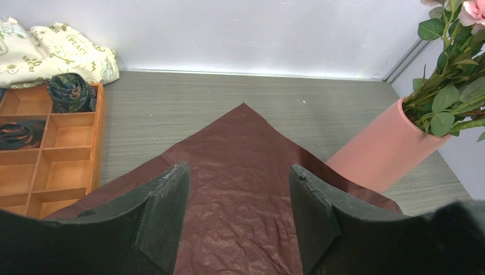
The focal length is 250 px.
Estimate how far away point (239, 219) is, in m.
0.494
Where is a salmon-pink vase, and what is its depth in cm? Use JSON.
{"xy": [382, 152], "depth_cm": 39.5}
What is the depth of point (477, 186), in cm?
66.3
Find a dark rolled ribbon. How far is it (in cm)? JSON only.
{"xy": [71, 91], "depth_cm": 48.6}
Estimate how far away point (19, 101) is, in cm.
52.9
